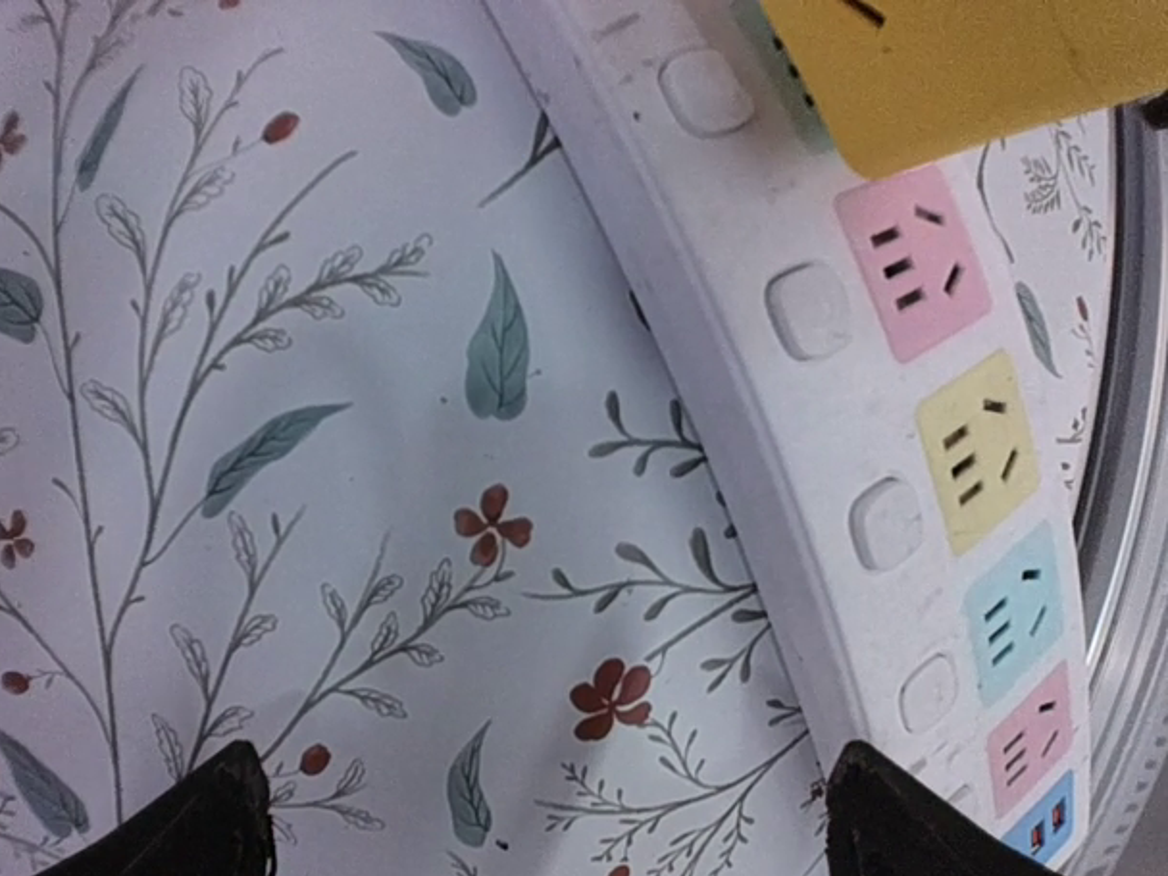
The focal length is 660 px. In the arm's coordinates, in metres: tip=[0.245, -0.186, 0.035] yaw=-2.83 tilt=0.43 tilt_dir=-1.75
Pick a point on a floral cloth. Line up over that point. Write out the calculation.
Floral cloth: at (324, 470)
Going straight down, the gripper lands at: (511, 698)
Gap right in the image ≈ -0.035 m
Gap up in the image ≈ 0.048 m
Image right, in the arm's axes = (cos(yaw), sin(yaw)) = (cos(-2.83), sin(-2.83)) = (-0.952, -0.307)
Image up, in the arm's axes = (-sin(yaw), cos(yaw)) = (0.307, -0.952)
Move = gap right * image right + gap up * image up = -0.035 * (-0.952, -0.307) + 0.048 * (0.307, -0.952) = (0.048, -0.035) m
New position = tip + move = (0.245, -0.186) + (0.048, -0.035) = (0.293, -0.221) m
Distance to move = sqrt(0.048^2 + (-0.035)^2) = 0.059 m
Lined up to begin with (within 0.02 m)? 0.059 >= 0.02, so no
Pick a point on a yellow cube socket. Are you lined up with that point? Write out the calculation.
Yellow cube socket: at (972, 424)
Going straight down, the gripper lands at: (511, 698)
Gap right in the image ≈ 0.090 m
Gap up in the image ≈ 0.057 m
Image right, in the arm's axes = (cos(yaw), sin(yaw)) = (cos(-2.83), sin(-2.83)) = (-0.952, -0.307)
Image up, in the arm's axes = (-sin(yaw), cos(yaw)) = (0.307, -0.952)
Move = gap right * image right + gap up * image up = 0.090 * (-0.952, -0.307) + 0.057 * (0.307, -0.952) = (-0.068, -0.082) m
New position = tip + move = (0.245, -0.186) + (-0.068, -0.082) = (0.177, -0.268) m
Distance to move = sqrt((-0.068)^2 + (-0.082)^2) = 0.107 m
Lined up (within 0.02 m)? 0.107 >= 0.02, so no
